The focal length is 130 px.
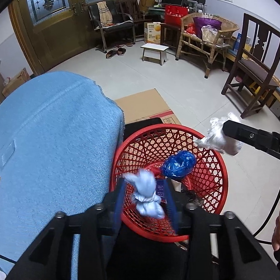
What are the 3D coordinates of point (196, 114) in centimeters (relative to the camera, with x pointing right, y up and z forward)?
(46.6, 22.2, 102.2)

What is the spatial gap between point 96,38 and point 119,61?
115.2 centimetres

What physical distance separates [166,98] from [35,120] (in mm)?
1049

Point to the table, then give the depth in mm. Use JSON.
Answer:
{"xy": [47, 150], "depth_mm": 216}

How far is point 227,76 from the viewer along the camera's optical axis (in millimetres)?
1332

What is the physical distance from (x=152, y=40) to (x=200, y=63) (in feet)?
3.061

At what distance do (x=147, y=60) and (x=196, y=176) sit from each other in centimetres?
163.4

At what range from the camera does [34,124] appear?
258mm

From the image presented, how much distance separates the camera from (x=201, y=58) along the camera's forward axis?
155.2 centimetres

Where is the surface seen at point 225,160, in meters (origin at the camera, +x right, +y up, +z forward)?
(0.588, -0.135, 0.764)

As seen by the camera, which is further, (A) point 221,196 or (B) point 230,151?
(A) point 221,196

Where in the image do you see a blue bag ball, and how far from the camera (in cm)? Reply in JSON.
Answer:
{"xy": [179, 163], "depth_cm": 29.2}

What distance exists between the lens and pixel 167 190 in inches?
4.07

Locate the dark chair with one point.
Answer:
(256, 71)

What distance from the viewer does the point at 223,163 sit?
23.6cm

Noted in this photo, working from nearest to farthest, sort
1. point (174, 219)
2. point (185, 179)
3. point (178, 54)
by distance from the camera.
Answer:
1. point (174, 219)
2. point (185, 179)
3. point (178, 54)

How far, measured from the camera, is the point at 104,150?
0.212 m

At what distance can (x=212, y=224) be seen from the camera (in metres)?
0.059

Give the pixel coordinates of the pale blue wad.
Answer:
[147, 193]

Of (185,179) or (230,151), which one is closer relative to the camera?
(230,151)

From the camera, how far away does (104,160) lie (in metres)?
0.203
